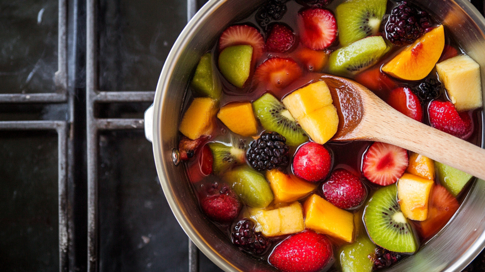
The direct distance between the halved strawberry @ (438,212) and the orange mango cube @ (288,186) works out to 3.9 inches.
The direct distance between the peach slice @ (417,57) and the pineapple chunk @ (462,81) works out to 1.2 inches.
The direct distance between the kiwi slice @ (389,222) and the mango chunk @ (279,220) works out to 2.7 inches.
